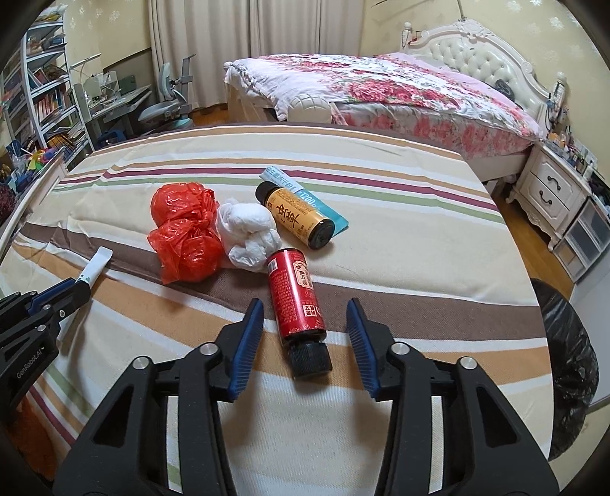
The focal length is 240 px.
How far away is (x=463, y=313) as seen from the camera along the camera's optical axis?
0.412 feet

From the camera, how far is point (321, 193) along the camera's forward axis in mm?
203

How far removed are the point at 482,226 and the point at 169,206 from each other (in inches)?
10.23

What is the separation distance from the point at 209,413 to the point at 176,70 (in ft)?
9.140

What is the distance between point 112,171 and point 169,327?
309 millimetres

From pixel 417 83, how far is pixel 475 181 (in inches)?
31.06

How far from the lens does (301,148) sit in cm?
25.9

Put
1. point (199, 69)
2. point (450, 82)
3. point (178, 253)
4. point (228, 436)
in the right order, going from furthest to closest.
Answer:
point (199, 69) > point (450, 82) > point (178, 253) > point (228, 436)

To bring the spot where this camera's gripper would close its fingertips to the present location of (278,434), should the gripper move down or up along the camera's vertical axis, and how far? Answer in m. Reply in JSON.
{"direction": "down", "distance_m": 0.055}

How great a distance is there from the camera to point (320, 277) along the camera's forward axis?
0.147 meters

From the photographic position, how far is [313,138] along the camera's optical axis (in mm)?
280

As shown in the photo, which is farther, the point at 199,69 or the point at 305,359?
the point at 199,69

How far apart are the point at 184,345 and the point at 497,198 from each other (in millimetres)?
1859

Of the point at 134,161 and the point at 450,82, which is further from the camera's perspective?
the point at 450,82

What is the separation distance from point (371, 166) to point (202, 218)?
17.7cm

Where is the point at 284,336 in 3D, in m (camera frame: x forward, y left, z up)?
(0.107, 0.010, -0.043)

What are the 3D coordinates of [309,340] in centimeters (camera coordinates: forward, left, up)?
(10.6, -0.2, -4.5)

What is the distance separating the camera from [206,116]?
7.257 ft

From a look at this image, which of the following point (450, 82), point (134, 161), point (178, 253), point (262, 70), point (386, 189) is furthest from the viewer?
point (450, 82)

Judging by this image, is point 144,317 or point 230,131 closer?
point 144,317

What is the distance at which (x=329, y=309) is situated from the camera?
133mm

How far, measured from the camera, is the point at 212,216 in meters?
0.153

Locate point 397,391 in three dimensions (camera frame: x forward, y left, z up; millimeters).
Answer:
(62, -30, -47)

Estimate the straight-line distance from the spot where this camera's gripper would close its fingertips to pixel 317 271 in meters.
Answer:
0.030

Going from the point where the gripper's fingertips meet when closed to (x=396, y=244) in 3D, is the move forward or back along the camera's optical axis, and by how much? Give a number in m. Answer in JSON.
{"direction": "forward", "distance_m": 0.035}

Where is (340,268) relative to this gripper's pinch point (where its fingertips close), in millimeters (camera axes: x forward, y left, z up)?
(22, -21, 22)

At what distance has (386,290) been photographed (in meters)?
0.140
